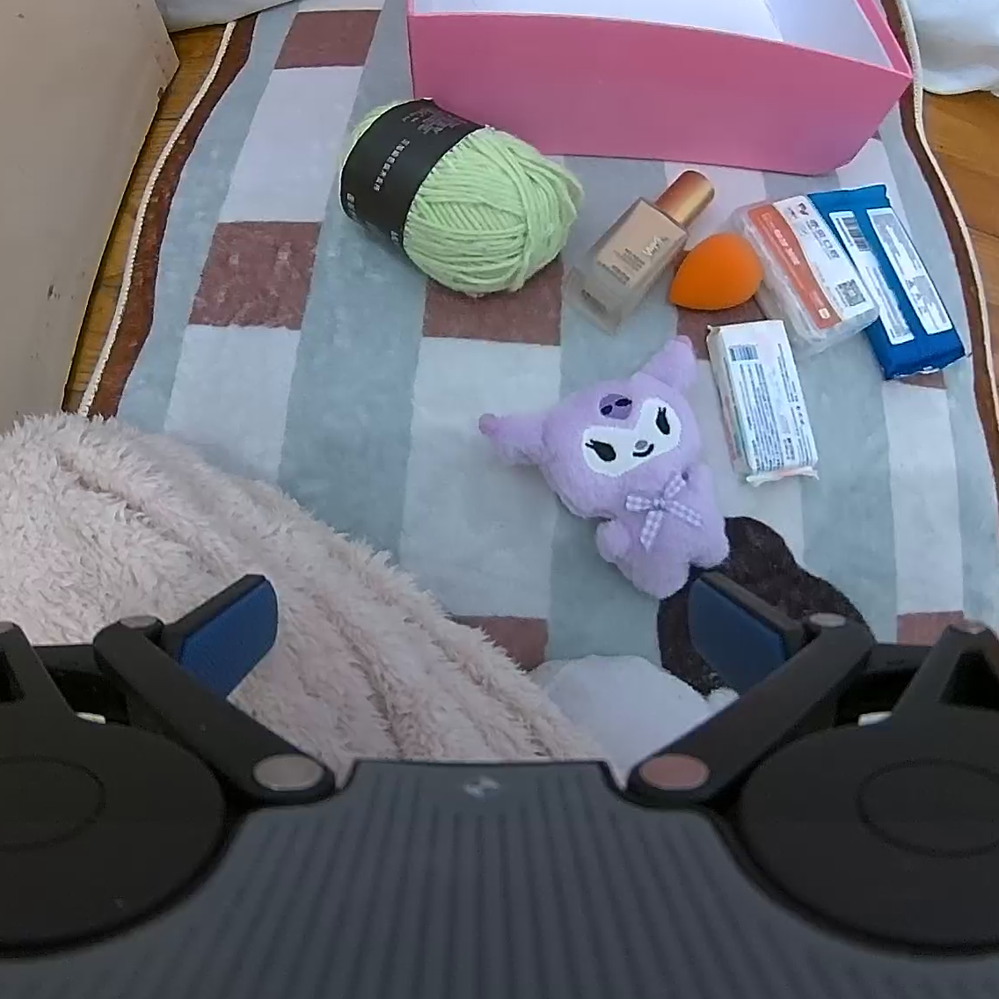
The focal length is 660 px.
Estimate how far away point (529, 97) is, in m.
0.328
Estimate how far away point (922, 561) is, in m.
0.310
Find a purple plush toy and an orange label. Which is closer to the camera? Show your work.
Purple plush toy: pixel (618, 448), depth ≈ 29.1 cm
Orange label: pixel (775, 229), depth ≈ 32.6 cm
Comparison: 29.1 < 32.6
Closer: purple plush toy
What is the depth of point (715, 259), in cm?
31.8
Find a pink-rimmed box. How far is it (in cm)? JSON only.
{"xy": [681, 51], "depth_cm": 27.9}
